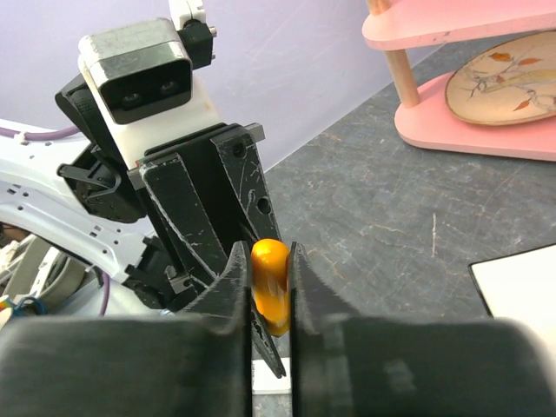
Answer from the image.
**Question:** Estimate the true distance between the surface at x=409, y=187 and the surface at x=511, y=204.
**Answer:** They're about 13.3 cm apart.

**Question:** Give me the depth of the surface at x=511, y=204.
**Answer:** 40.4 cm or so.

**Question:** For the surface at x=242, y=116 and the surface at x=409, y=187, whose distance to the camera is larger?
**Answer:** That's the surface at x=242, y=116.

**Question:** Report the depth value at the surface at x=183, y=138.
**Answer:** Approximately 18.7 cm.

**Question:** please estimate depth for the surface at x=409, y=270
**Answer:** Maybe 41.8 cm.

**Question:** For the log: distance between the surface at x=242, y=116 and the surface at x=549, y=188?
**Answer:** It comes to 54.5 cm.

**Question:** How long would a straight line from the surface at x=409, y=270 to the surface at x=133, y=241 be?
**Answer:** approx 36.5 cm

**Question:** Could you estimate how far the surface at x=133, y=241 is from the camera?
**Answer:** Approximately 46.3 cm.

